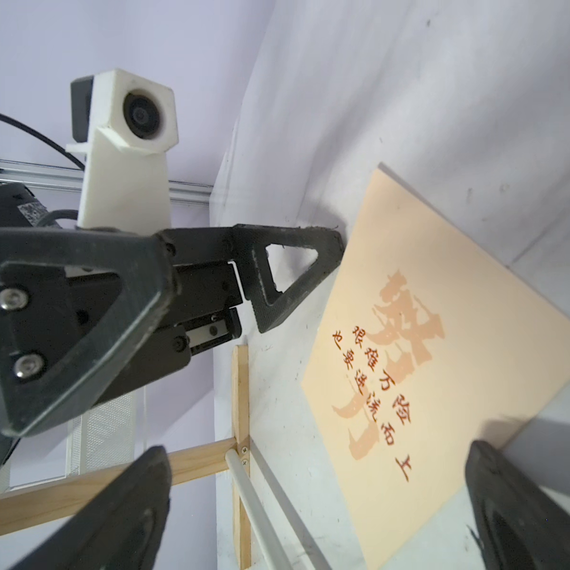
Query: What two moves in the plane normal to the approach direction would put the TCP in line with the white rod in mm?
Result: 33 mm left; 163 mm down
